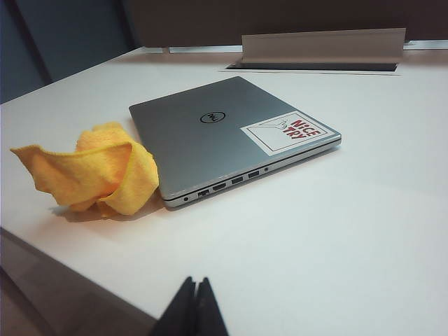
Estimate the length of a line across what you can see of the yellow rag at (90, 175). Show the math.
True size ~ 12.4 cm
Opposite edges: (39, 190), (153, 159)
Size in the image = sqrt((153 - 39)**2 + (190 - 159)**2) = 118 px
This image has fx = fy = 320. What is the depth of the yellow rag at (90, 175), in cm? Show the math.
Distance = focal length * true size / size in the image = 320 * 12.4 / 118 = 33.6 cm
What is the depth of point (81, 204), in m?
0.357
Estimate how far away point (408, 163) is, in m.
0.350
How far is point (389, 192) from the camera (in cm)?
31.6
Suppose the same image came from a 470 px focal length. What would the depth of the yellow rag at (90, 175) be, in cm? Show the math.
Distance = focal length * true size / size in the image = 470 * 12.4 / 118 = 49.4 cm
